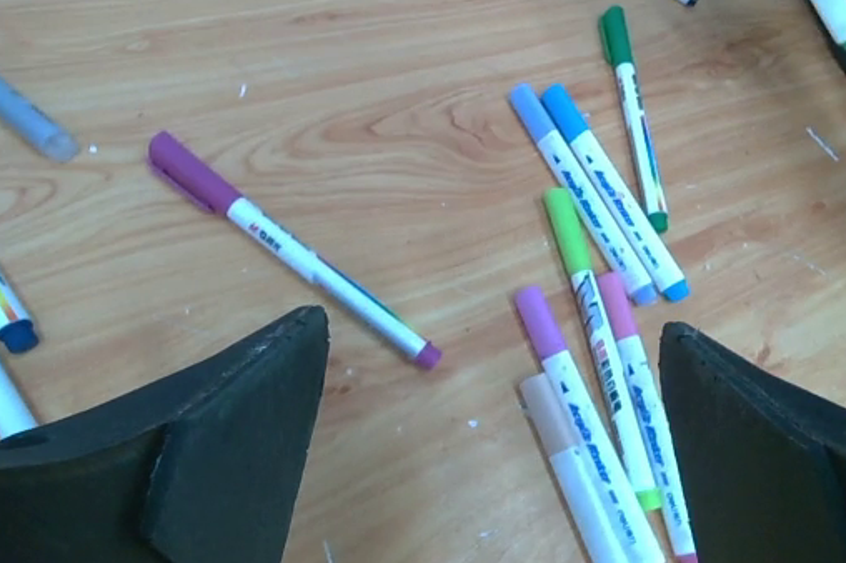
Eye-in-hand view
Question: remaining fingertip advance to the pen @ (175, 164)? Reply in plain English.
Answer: The pen @ (175, 164) lies ahead of the gripper tips, along the gripper axis, by 102 mm.

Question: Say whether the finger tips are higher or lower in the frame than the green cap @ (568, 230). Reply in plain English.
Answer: In the frame, the finger tips appear lower than the green cap @ (568, 230).

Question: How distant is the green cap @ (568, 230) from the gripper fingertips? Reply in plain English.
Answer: Straight-line range from the fingertips to the green cap @ (568, 230): 149 mm.

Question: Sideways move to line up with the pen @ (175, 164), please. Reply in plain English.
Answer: For the fingers to line up with the pen @ (175, 164), the hand should shift 126 mm left.

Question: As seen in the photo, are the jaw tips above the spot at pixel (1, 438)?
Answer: Yes.

